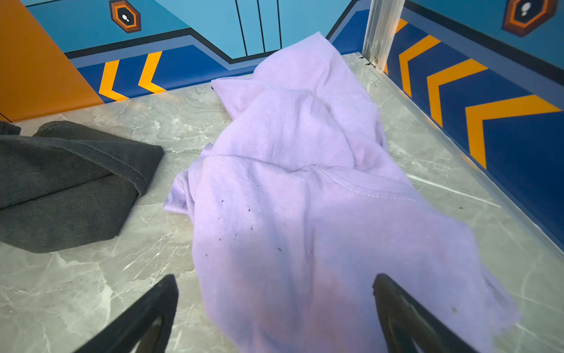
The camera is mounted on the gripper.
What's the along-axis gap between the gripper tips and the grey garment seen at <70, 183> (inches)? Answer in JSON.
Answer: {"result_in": 4}
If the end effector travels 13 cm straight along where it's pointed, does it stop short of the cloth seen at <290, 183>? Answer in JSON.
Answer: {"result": false}
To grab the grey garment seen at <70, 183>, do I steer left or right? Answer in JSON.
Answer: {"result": "left"}
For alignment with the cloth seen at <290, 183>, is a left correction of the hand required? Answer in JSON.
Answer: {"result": false}
